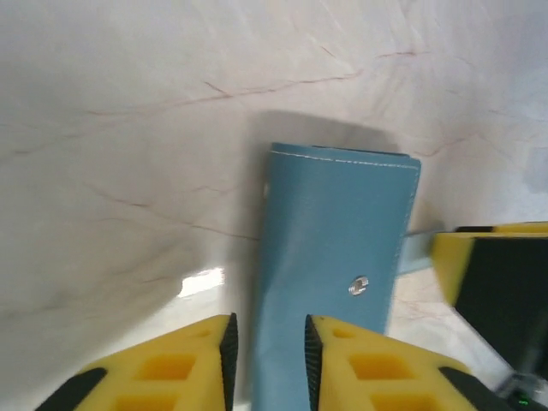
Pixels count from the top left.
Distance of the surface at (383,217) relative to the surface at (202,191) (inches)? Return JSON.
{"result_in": 2.9}

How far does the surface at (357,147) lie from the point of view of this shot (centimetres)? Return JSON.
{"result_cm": 13.9}

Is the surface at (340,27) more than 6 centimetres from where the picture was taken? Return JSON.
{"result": true}

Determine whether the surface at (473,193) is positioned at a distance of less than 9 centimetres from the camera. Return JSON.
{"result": false}

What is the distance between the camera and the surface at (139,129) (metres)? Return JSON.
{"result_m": 0.088}

